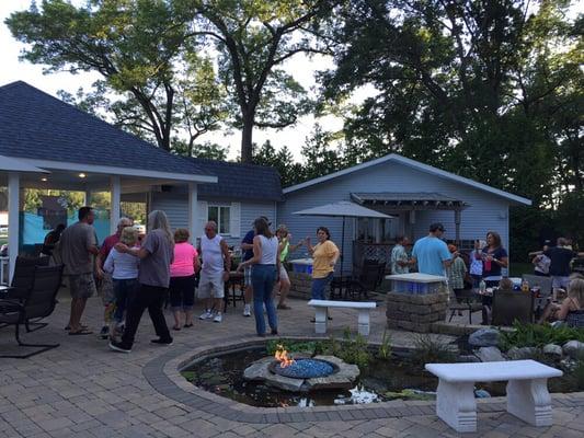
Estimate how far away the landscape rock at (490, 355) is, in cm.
584.0
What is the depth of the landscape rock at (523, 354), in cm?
570.3
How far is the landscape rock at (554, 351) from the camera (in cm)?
586.5
